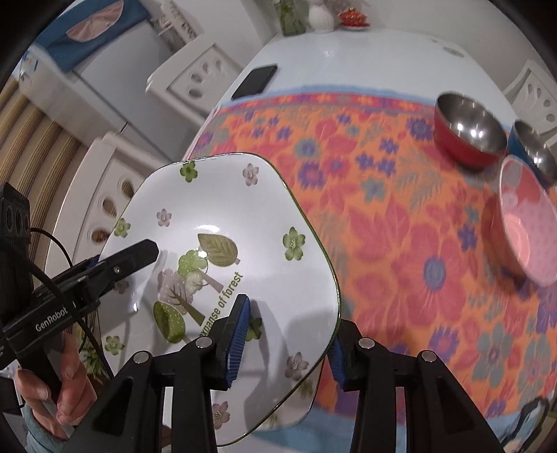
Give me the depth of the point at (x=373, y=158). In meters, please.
0.248 meters
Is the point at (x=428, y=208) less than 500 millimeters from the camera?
Yes
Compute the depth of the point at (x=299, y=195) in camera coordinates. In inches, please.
10.3 inches
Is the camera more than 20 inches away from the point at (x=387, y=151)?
No
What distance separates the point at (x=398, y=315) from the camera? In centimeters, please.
18.6 centimeters
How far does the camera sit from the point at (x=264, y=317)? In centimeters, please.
11.7 centimeters
